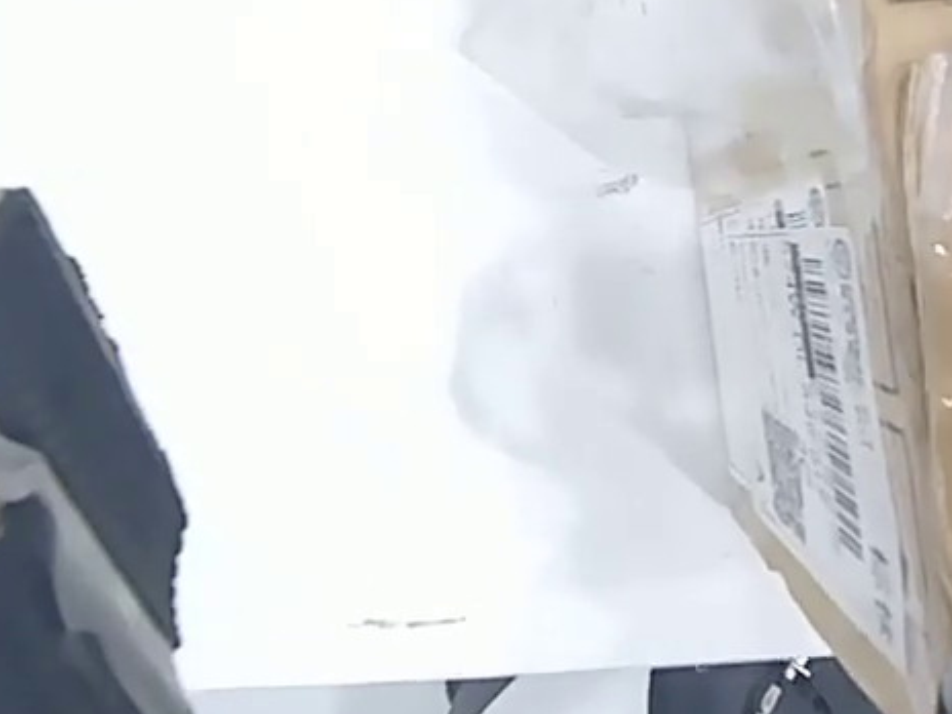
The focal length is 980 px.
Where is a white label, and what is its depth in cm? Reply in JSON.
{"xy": [803, 382], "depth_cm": 20.5}
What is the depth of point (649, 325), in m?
0.30
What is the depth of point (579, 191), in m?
0.30
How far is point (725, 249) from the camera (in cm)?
26.5
